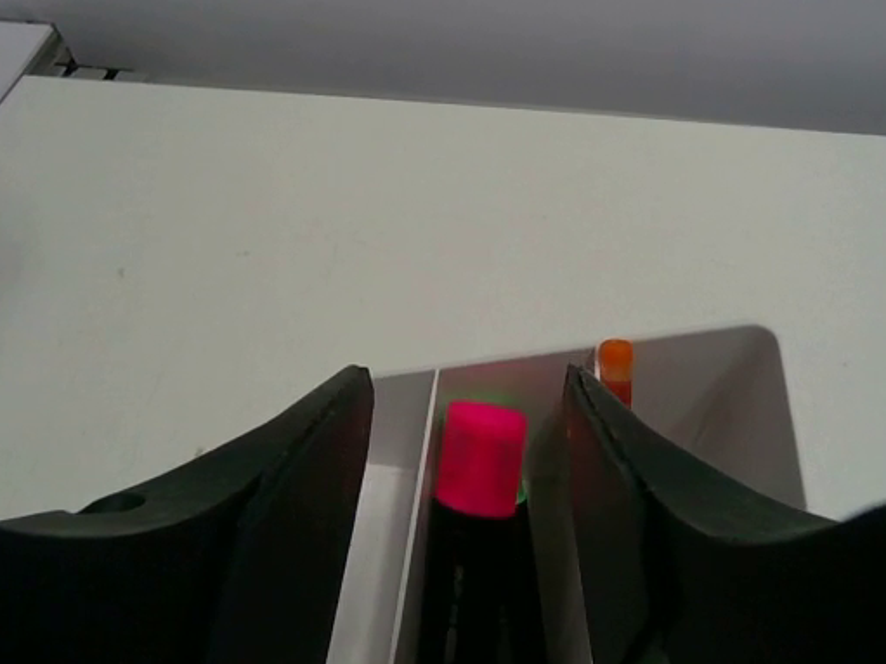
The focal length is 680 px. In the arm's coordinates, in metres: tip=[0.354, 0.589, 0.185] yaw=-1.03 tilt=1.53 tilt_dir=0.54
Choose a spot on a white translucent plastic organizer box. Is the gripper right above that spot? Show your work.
White translucent plastic organizer box: at (708, 389)
Where the gripper would land: (461, 513)
Gap right in the image ~ 0.078 m
Gap up in the image ~ 0.034 m
Image right, in the arm's axes = (cos(yaw), sin(yaw)) = (cos(-1.03), sin(-1.03)) = (0.515, -0.857)
Image up, in the arm's axes = (-sin(yaw), cos(yaw)) = (0.857, 0.515)
Move = gap right * image right + gap up * image up = 0.078 * (0.515, -0.857) + 0.034 * (0.857, 0.515) = (0.069, -0.049) m
Target = tip + move = (0.354, 0.589) + (0.069, -0.049) = (0.423, 0.540) m
Distance to move = sqrt(0.069**2 + (-0.049)**2) = 0.085 m
Lined up (within 0.02 m)? 0.085 >= 0.02, so no
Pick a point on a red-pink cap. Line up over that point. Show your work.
Red-pink cap: at (484, 436)
Where the gripper would land: (461, 513)
Gap right in the image ~ 0.007 m
Gap up in the image ~ 0.019 m
Image right, in the arm's axes = (cos(yaw), sin(yaw)) = (cos(-1.03), sin(-1.03)) = (0.515, -0.857)
Image up, in the arm's axes = (-sin(yaw), cos(yaw)) = (0.857, 0.515)
Move = gap right * image right + gap up * image up = 0.007 * (0.515, -0.857) + 0.019 * (0.857, 0.515) = (0.020, 0.004) m
Target = tip + move = (0.354, 0.589) + (0.020, 0.004) = (0.374, 0.593) m
Distance to move = sqrt(0.020**2 + 0.004**2) = 0.02040 m
Lined up before the move (within 0.02 m)? 0.02040 >= 0.02, so no
